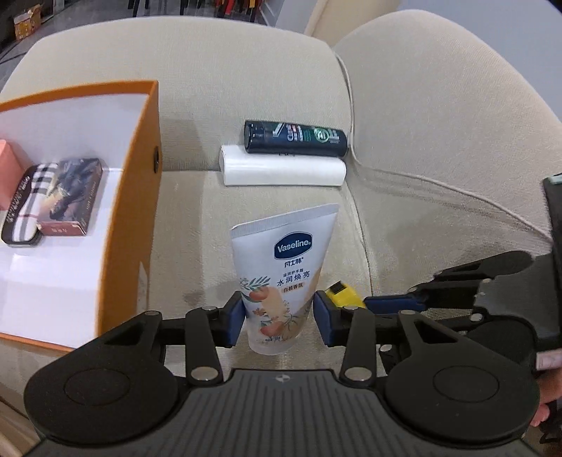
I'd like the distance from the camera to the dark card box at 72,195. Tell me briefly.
I'd say 7.2 in.

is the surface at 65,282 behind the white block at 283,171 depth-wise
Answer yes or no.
no

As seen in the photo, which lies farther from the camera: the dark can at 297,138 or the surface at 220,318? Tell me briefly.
It would be the dark can at 297,138.

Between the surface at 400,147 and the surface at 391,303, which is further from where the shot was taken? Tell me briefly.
My answer is the surface at 400,147.

